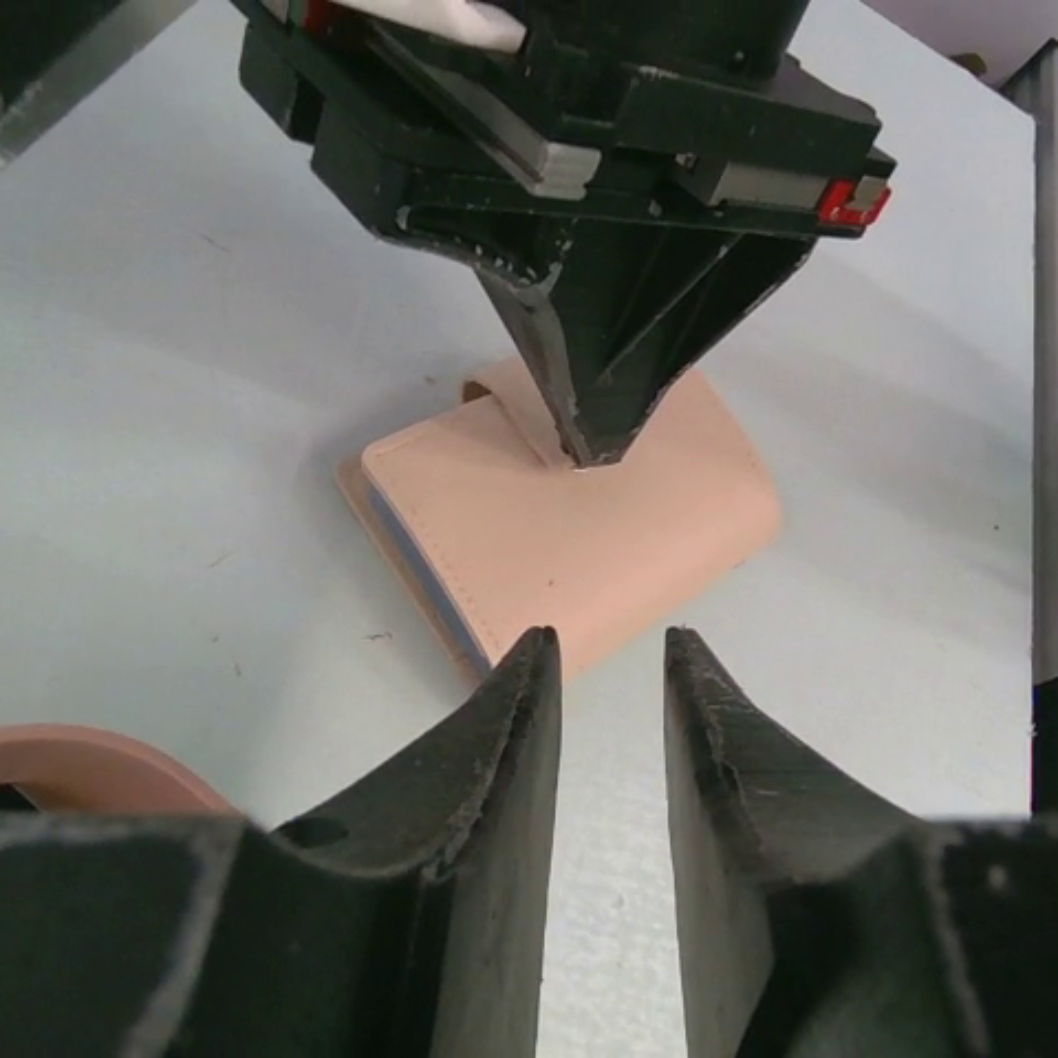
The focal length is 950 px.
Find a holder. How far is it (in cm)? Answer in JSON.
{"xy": [563, 541], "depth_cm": 23.6}
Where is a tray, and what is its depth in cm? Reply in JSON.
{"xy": [14, 772], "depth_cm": 16.8}
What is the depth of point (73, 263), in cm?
23.2
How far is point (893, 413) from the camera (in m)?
0.344
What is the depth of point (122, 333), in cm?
23.1
